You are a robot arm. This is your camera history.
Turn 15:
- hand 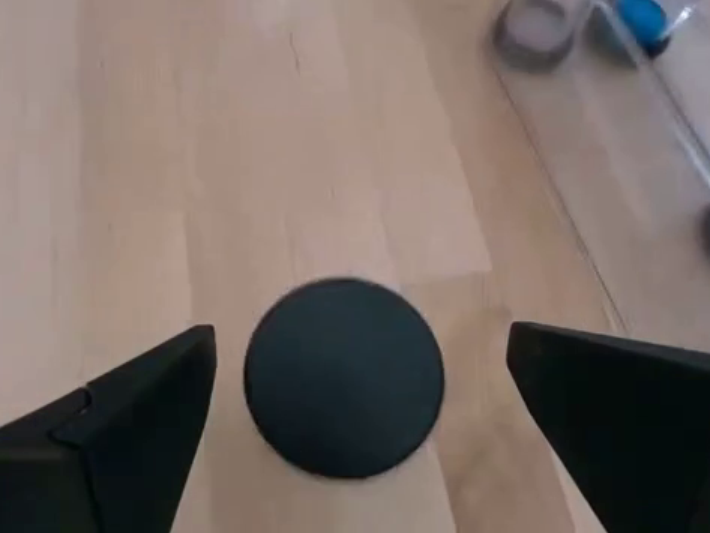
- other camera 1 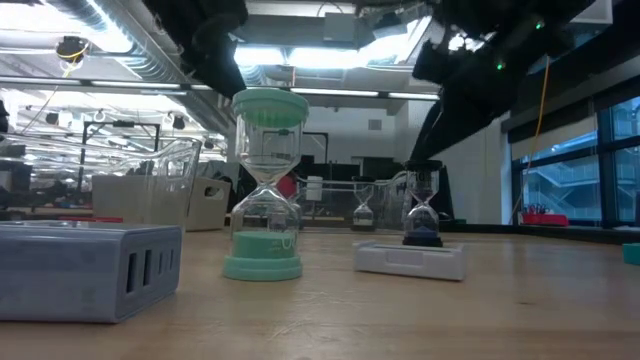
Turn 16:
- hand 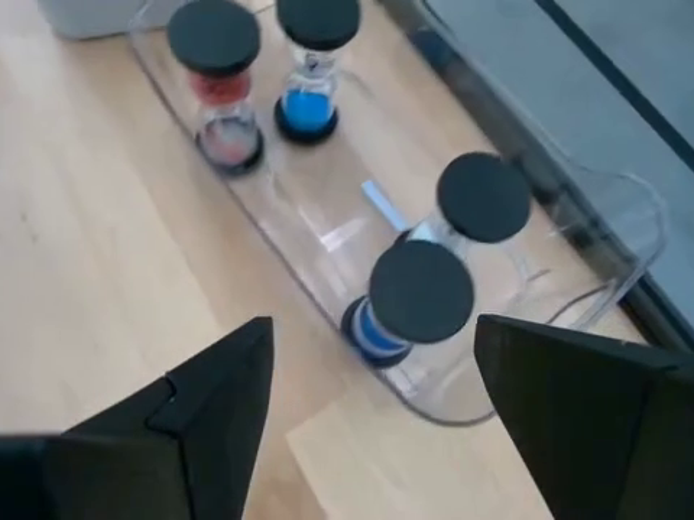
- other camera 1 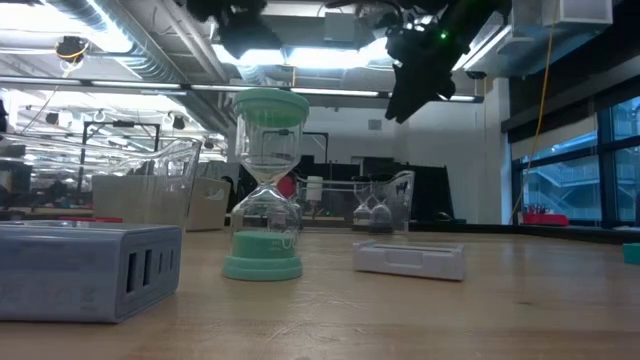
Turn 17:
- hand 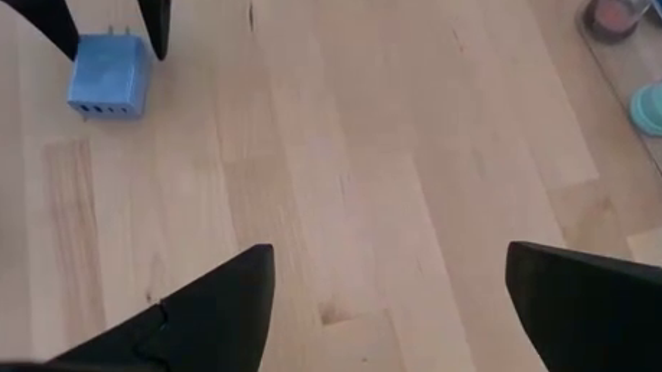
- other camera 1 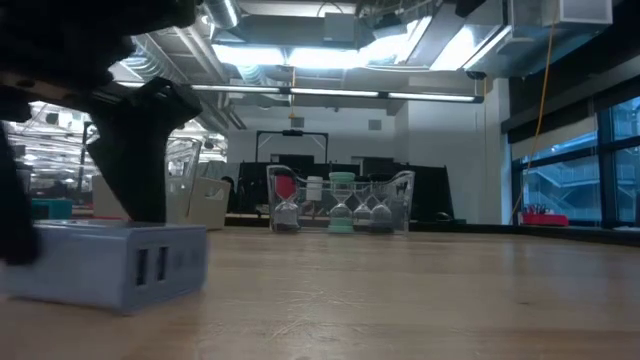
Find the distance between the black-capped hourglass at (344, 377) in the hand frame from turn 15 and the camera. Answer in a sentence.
The black-capped hourglass at (344, 377) in the hand frame from turn 15 has a depth from the camera of 110mm.
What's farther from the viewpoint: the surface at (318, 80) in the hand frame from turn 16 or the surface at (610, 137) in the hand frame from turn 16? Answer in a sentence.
Between the surface at (318, 80) in the hand frame from turn 16 and the surface at (610, 137) in the hand frame from turn 16, the more distant from the lens is the surface at (610, 137) in the hand frame from turn 16.
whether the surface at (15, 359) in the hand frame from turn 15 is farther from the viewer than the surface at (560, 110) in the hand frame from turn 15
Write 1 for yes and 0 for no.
0
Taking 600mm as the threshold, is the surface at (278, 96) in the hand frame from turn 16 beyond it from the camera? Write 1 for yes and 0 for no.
0
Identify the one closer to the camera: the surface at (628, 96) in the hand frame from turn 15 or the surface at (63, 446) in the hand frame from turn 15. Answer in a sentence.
Of the two, the surface at (628, 96) in the hand frame from turn 15 and the surface at (63, 446) in the hand frame from turn 15, the one nearest the camera is the surface at (63, 446) in the hand frame from turn 15.
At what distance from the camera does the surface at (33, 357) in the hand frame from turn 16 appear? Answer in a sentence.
Seen from the camera, the surface at (33, 357) in the hand frame from turn 16 lies at a depth of 265mm.
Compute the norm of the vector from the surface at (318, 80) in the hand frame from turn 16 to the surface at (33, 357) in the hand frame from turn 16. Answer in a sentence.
The distance of the surface at (318, 80) in the hand frame from turn 16 from the surface at (33, 357) in the hand frame from turn 16 is about 238mm.
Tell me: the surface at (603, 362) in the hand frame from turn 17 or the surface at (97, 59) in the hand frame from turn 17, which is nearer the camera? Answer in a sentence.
Comparing how far the surface at (603, 362) in the hand frame from turn 17 and the surface at (97, 59) in the hand frame from turn 17 are from the camera, the nearer is the surface at (603, 362) in the hand frame from turn 17.
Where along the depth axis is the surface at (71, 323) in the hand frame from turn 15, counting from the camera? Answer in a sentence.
The distance from the camera to the surface at (71, 323) in the hand frame from turn 15 is 201mm.
